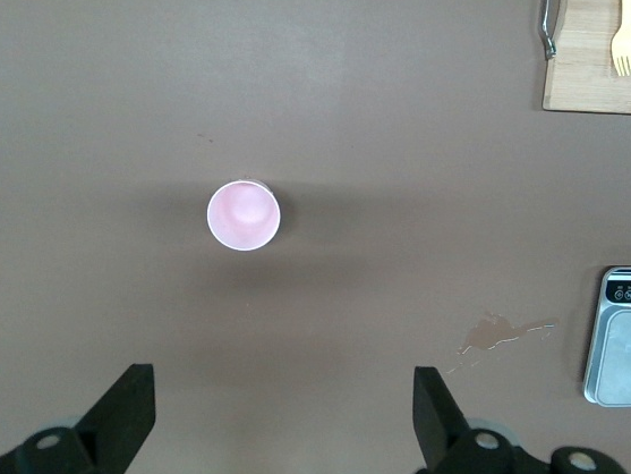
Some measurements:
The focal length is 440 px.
**How much is the width of the pink cup?**
8.3 centimeters

**How far into the scene is the pink cup, counting from the camera?**
54.6 centimeters

**In the actual world, the pink cup at x=244, y=210 is how far from the scale at x=629, y=372?**
56.5 centimeters

